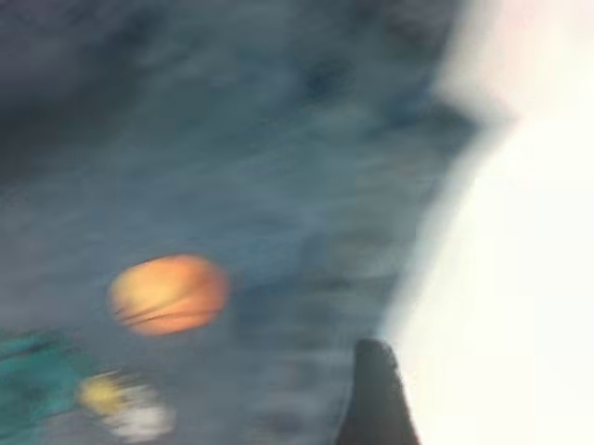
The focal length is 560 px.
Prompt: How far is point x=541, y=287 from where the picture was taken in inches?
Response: roughly 8 inches

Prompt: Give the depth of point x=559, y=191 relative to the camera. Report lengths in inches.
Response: roughly 7 inches

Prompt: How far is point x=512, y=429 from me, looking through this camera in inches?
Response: roughly 8 inches

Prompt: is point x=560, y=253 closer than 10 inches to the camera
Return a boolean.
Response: true

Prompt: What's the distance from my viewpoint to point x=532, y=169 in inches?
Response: roughly 7 inches

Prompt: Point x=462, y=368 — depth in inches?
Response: roughly 8 inches

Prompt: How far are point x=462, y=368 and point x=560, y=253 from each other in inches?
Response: roughly 2 inches

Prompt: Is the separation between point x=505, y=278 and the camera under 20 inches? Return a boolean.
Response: true

